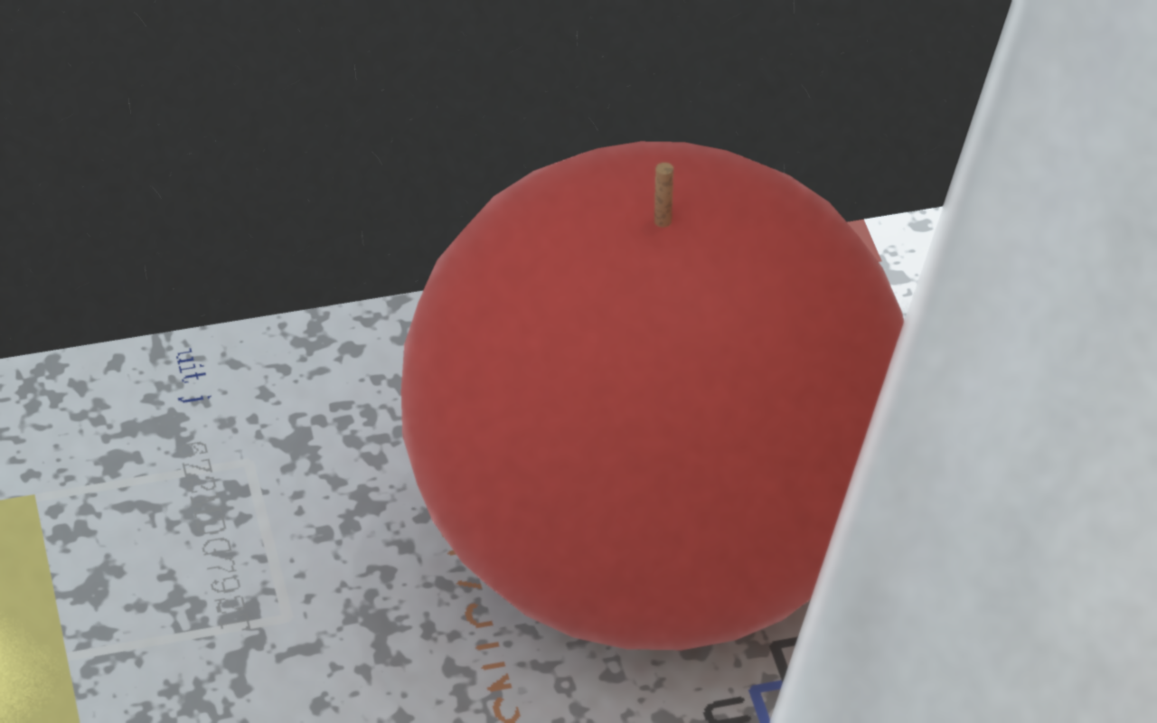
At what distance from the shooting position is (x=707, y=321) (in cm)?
55.6

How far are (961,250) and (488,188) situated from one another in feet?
2.736

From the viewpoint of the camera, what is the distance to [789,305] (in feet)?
1.841

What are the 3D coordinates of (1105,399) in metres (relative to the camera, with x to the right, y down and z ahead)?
(0.037, 0.003, 0.275)

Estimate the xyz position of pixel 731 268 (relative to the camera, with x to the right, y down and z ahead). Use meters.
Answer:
(0.022, -0.013, 0.561)

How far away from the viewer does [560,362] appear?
556 mm

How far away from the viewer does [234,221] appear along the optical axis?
110.6 centimetres

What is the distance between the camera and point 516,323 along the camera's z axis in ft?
1.841

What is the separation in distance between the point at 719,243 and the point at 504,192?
0.039m

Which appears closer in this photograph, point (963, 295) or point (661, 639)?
point (963, 295)

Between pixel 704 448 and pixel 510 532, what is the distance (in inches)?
1.28

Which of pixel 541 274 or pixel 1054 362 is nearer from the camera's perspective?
pixel 1054 362

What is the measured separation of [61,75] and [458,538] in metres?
0.502

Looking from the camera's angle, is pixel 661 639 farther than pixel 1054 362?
Yes

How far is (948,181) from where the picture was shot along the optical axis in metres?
1.162

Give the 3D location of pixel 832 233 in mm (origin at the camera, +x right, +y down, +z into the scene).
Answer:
(37, -19, 576)

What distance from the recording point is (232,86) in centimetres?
107.1

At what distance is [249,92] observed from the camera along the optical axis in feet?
3.524

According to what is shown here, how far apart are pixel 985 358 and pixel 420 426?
0.968 feet

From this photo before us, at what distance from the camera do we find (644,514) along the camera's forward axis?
55.7cm

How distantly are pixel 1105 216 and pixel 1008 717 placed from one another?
39 mm
